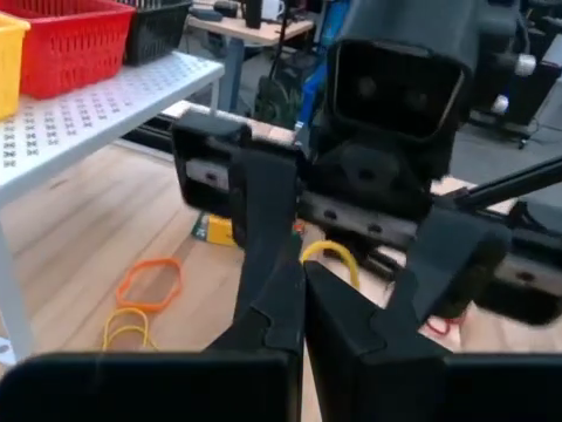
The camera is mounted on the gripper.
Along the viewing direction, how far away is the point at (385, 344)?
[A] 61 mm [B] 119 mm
[A] 61 mm
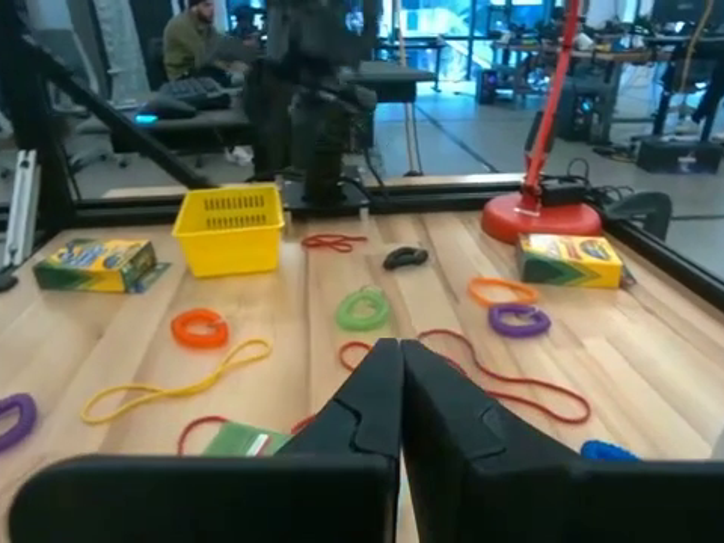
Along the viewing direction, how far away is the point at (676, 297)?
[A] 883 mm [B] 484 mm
[B] 484 mm
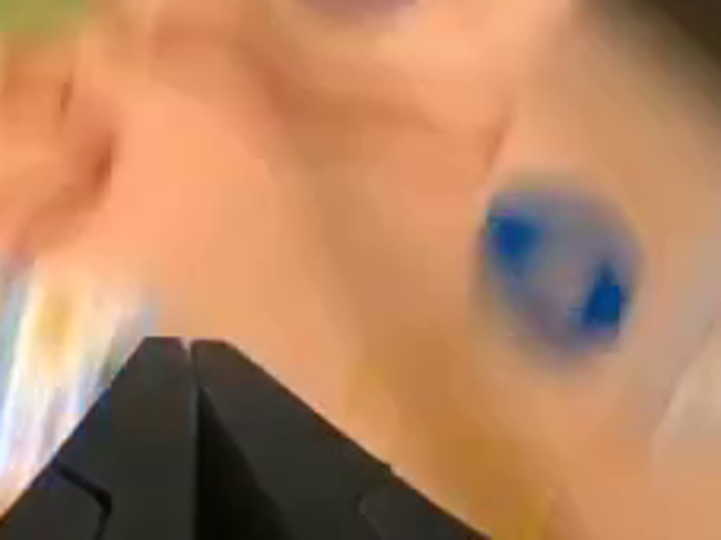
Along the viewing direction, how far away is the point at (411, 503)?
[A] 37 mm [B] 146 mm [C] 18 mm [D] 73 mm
[D] 73 mm
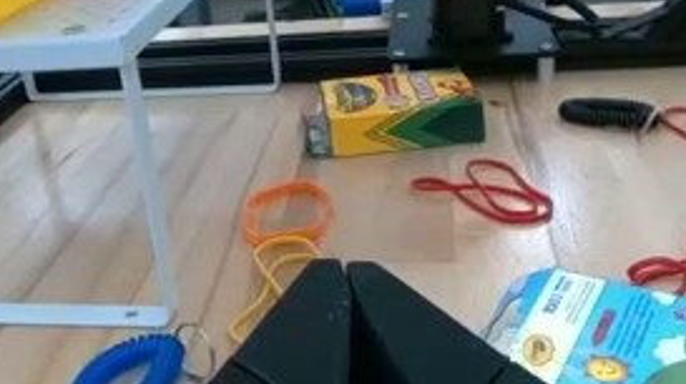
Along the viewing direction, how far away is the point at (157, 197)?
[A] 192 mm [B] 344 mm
[B] 344 mm
